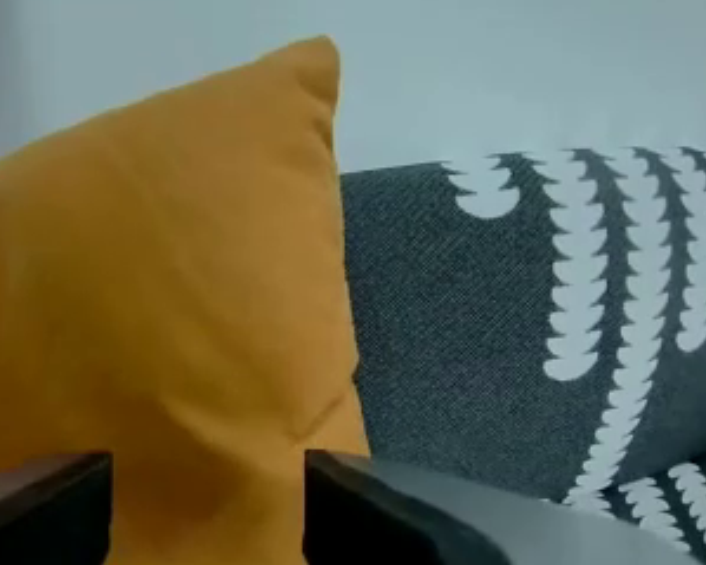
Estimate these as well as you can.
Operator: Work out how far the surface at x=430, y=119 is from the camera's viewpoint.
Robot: Relative to the camera, the surface at x=430, y=119 sits at a depth of 11.0 in.
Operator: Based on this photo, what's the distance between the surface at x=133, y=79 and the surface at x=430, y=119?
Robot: Taking depth into account, the surface at x=133, y=79 and the surface at x=430, y=119 are 9.6 in apart.
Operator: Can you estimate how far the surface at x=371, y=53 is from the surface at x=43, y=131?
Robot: The real-world distance between the surface at x=43, y=131 and the surface at x=371, y=53 is approximately 11.9 in.
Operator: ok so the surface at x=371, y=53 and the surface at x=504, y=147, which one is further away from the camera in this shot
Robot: Of the two, the surface at x=371, y=53 and the surface at x=504, y=147, the farther is the surface at x=504, y=147.
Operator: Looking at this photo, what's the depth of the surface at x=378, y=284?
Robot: The surface at x=378, y=284 lies at roughly 10.1 in from the camera.
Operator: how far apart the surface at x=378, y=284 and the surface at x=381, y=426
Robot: Measured point to point, the surface at x=378, y=284 and the surface at x=381, y=426 are 4.4 in apart.
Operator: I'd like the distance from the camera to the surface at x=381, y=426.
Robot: From the viewpoint of this photo, the surface at x=381, y=426 is 11.0 in away.
